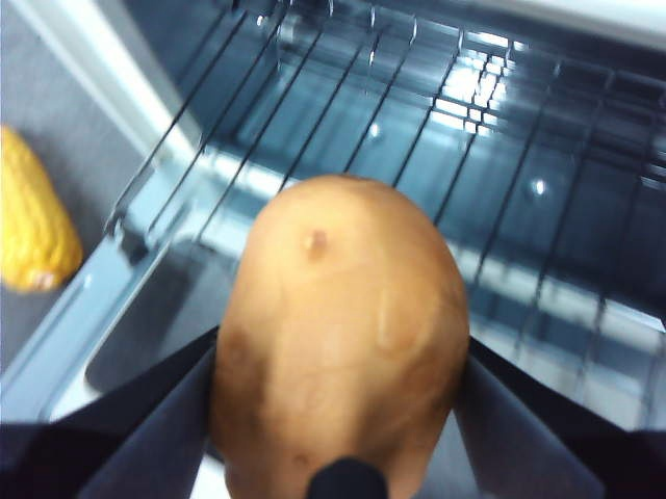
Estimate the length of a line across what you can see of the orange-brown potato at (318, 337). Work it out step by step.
Real span ~ 5.6 cm
Opposite edges: (218, 337), (468, 337)
Apparent span = 468 - 218 = 250 px
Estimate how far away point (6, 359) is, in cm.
27.4
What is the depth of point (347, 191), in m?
0.10
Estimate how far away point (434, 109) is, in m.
0.29
